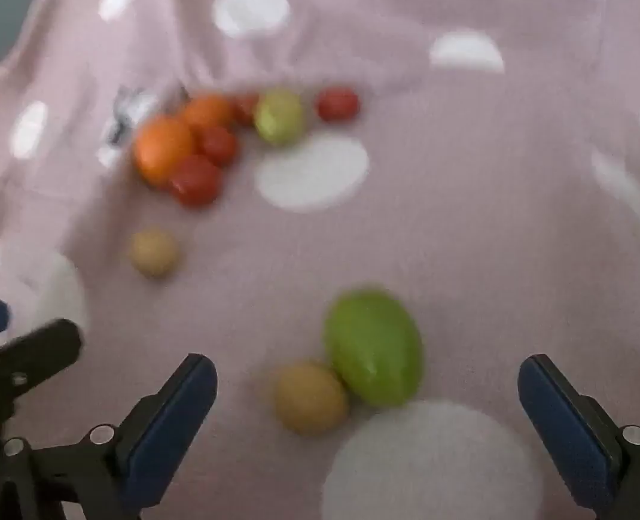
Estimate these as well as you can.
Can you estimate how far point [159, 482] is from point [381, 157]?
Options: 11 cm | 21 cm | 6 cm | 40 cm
21 cm
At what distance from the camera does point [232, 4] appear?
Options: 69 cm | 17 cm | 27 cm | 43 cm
27 cm
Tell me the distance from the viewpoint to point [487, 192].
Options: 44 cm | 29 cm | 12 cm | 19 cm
19 cm
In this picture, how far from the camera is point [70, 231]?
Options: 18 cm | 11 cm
18 cm
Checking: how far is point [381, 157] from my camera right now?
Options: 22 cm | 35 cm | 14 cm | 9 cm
22 cm
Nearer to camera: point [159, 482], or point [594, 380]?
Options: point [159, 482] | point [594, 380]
point [159, 482]
